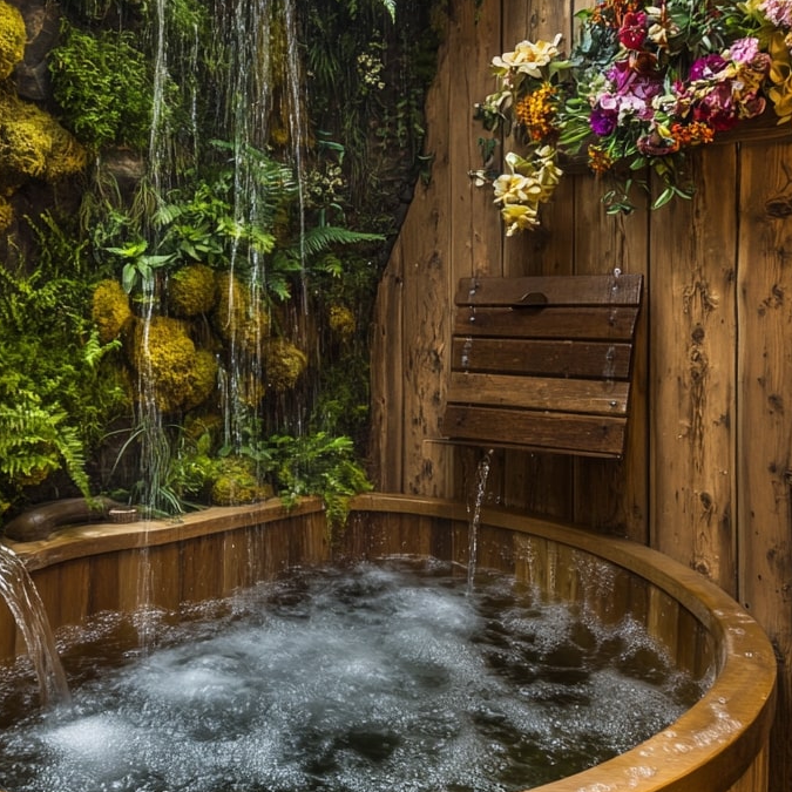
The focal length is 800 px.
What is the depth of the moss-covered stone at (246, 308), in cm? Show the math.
Endpoints: (232, 273), (232, 346)
True size: about 30.9 cm
Apparent size = 346 - 273 = 73 px
Distance from the camera = focal length * true size / apparent size = 800 * 30.9 / 73 = 338.6 cm
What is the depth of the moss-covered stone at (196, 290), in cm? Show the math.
Endpoints: (193, 264), (192, 317)
True size: about 21.3 cm
Apparent size = sqrt((193 - 192)^2 + (317 - 264)^2) = 53 px
Distance from the camera = focal length * true size / apparent size = 800 * 21.3 / 53 = 321.5 cm
